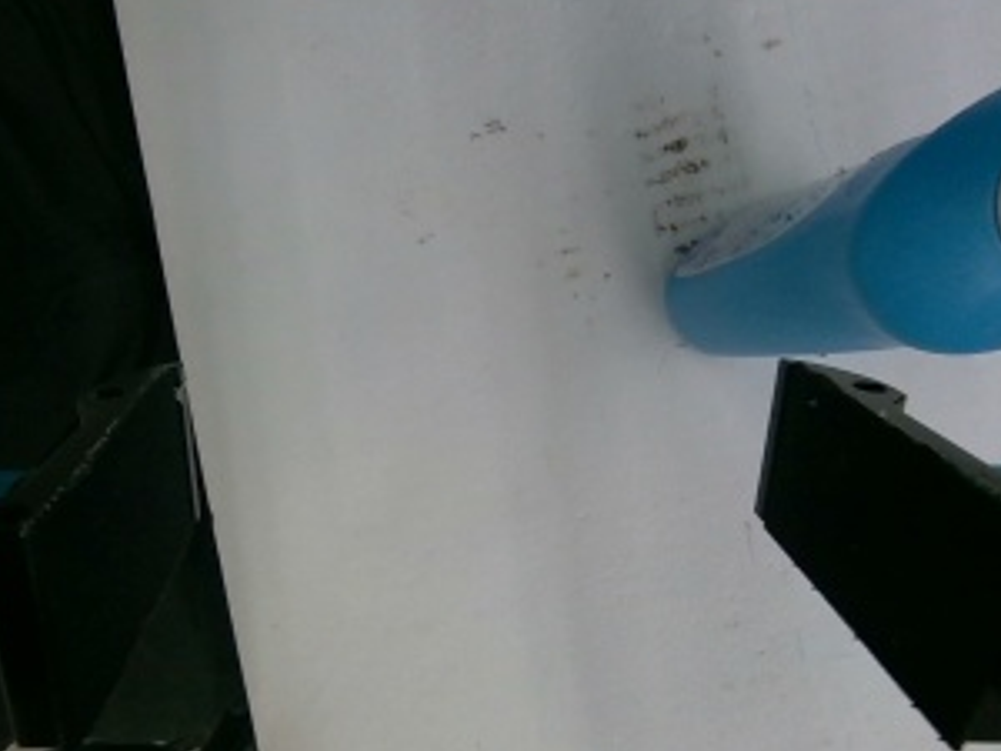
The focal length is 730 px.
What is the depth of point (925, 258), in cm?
15.5
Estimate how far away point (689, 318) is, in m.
0.297
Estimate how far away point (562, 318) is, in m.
0.326
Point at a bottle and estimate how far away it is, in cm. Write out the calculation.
Location: (932, 252)
Edges: (871, 158), (962, 351)
Size in pixels = √((962 − 871)² + (351 − 158)²) = 213 px
Physical size ≈ 4.9 cm
Depth = focal length × physical size / size in pixels = 730 × 4.9 / 213 = 16.8 cm
